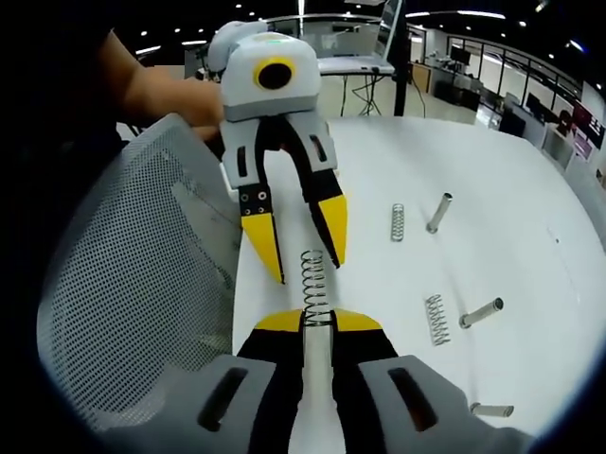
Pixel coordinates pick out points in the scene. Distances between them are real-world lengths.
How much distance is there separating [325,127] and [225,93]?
82 millimetres

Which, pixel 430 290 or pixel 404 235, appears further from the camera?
pixel 404 235

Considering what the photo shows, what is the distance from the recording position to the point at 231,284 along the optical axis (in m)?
0.288

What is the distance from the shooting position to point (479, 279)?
0.169 metres

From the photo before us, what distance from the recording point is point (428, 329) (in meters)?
0.149

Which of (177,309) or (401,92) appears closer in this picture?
(177,309)

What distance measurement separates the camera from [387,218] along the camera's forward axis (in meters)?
0.244

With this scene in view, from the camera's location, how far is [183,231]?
21.5cm

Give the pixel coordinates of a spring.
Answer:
[312,273]

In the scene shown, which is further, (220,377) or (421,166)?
(421,166)

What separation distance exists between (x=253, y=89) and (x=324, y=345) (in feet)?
0.691

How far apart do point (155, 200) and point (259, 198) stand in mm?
148

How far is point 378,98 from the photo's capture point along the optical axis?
2655mm

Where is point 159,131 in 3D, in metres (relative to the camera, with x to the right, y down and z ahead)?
(-0.180, -0.108, 0.169)

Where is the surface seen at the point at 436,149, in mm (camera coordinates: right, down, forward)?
(271, -158, 355)

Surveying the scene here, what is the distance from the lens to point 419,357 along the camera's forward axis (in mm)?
132

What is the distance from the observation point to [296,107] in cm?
13.9

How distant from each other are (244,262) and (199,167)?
146 millimetres
